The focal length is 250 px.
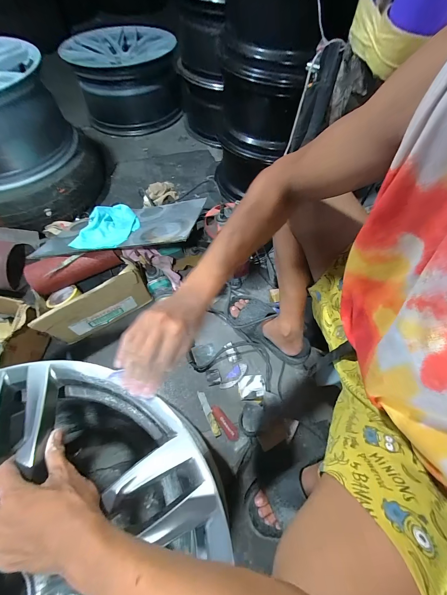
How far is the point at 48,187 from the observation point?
851 mm

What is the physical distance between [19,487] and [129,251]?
2.035ft

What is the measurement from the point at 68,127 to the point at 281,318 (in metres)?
1.010

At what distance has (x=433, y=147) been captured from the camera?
19.3 centimetres

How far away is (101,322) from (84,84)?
1.212 meters

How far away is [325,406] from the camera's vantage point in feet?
2.199

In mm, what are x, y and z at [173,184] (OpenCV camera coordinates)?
(-218, -496, 1094)

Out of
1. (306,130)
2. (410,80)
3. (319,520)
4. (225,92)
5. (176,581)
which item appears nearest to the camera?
(176,581)

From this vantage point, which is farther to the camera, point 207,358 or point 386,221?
point 207,358

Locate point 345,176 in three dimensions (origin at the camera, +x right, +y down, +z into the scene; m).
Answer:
(0.139, -0.139, 0.287)

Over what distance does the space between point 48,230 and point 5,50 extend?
22.64 inches

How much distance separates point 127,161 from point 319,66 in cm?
99.7

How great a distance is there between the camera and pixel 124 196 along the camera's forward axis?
1.094 metres

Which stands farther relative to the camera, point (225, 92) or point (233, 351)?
point (225, 92)

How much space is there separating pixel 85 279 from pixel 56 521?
68.6cm

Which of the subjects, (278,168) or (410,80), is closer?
(410,80)

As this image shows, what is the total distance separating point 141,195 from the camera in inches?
41.67

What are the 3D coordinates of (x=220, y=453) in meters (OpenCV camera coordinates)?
(-0.007, 0.375, 0.600)

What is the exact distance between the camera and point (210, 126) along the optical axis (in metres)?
1.199

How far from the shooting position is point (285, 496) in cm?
51.3

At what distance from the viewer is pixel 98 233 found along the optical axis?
2.498ft

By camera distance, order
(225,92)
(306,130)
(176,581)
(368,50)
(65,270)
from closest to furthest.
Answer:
(176,581) → (368,50) → (306,130) → (65,270) → (225,92)

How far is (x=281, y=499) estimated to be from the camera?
1.681 feet
